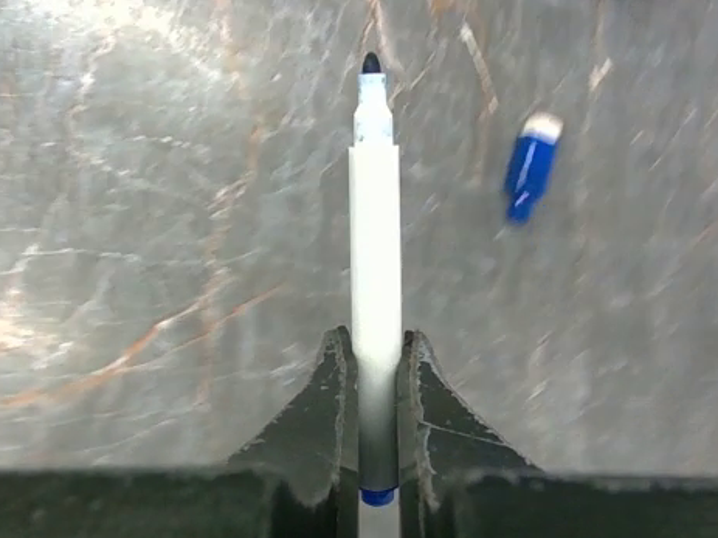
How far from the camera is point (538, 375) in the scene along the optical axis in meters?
0.265

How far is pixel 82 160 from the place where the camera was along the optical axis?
8.30 inches

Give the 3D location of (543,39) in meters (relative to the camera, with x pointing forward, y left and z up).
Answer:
(0.260, -0.073, 0.090)

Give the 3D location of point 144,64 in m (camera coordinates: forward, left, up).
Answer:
(0.216, 0.068, 0.065)

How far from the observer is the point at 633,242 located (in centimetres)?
27.7

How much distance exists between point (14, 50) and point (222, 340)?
0.356 ft

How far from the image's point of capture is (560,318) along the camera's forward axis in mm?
267

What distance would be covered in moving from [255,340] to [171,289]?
0.032 meters

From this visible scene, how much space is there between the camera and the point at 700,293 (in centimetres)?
29.0

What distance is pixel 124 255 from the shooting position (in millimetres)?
216

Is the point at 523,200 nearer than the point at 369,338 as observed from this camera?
No

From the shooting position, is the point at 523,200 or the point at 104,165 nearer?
the point at 104,165

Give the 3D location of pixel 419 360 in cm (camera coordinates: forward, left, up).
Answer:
(12.3, -1.1, -1.7)

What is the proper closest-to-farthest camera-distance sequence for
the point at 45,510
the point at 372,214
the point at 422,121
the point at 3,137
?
the point at 45,510 < the point at 372,214 < the point at 3,137 < the point at 422,121

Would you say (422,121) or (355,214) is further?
(422,121)

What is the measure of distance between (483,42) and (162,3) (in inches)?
4.56

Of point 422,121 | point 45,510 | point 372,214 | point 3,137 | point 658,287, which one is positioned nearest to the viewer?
point 45,510

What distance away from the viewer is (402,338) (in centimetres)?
13.9

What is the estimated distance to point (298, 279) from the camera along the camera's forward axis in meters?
0.234

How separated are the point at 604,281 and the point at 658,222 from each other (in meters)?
0.037

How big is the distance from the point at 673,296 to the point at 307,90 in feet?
0.589

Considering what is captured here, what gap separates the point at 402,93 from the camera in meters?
0.243

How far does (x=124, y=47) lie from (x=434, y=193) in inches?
4.54
